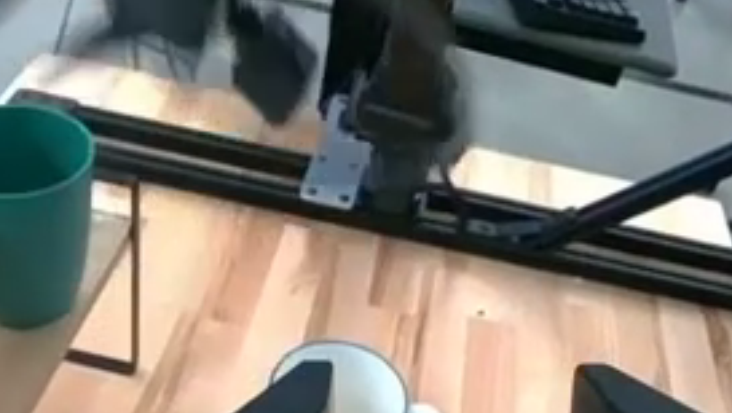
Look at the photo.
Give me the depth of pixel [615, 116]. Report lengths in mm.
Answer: I'd estimate 2667 millimetres.
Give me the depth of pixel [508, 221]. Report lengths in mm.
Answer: I'd estimate 845 millimetres.
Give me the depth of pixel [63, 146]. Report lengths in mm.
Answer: I'd estimate 466 millimetres.
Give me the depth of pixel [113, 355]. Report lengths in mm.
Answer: I'd estimate 654 millimetres.
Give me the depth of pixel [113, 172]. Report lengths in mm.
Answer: I'd estimate 800 millimetres.
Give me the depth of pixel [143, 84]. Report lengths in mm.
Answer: I'd estimate 947 millimetres.
